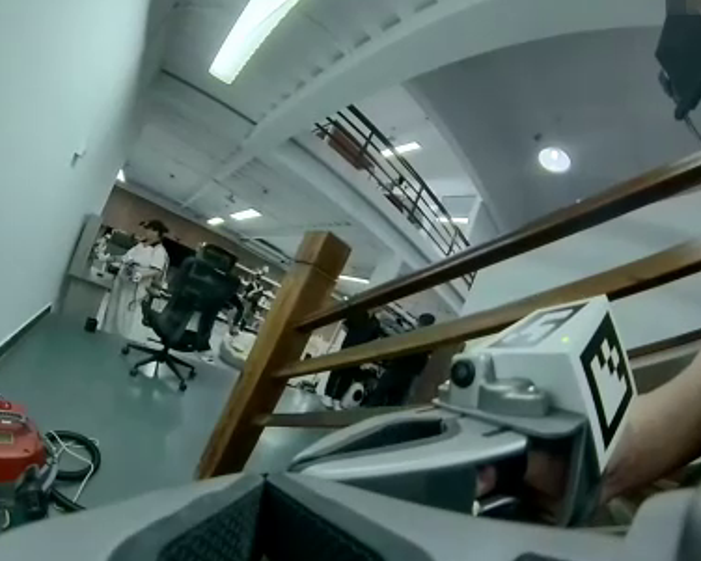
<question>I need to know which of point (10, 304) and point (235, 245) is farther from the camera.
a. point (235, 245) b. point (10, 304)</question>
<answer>a.</answer>
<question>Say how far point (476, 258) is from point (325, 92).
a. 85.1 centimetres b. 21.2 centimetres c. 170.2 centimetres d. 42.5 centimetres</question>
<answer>c.</answer>
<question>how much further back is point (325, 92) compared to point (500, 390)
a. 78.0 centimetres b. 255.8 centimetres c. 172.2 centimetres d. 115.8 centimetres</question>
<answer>c.</answer>
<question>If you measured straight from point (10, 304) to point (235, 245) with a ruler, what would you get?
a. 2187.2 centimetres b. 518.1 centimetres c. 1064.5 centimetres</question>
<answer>b.</answer>
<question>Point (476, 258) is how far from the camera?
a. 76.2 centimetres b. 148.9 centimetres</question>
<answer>a.</answer>
